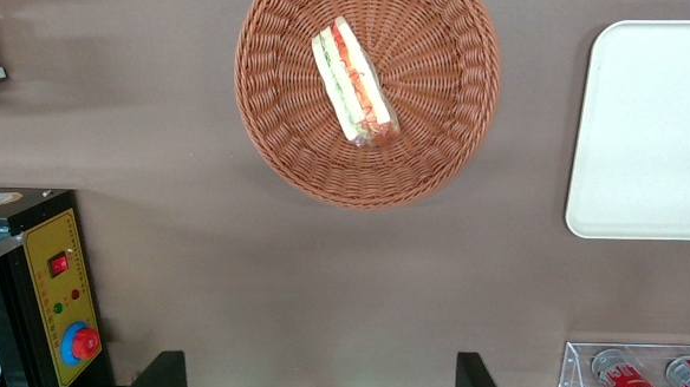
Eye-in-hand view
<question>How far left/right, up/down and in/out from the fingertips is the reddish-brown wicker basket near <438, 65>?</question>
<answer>0.107m to the right; 0.160m up; 0.399m forward</answer>
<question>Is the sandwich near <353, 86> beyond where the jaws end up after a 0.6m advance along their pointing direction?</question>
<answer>nope</answer>
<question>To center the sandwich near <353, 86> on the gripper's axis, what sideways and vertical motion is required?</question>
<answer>0.009m to the right; 0.128m up</answer>
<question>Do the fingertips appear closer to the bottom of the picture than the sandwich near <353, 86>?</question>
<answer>yep</answer>
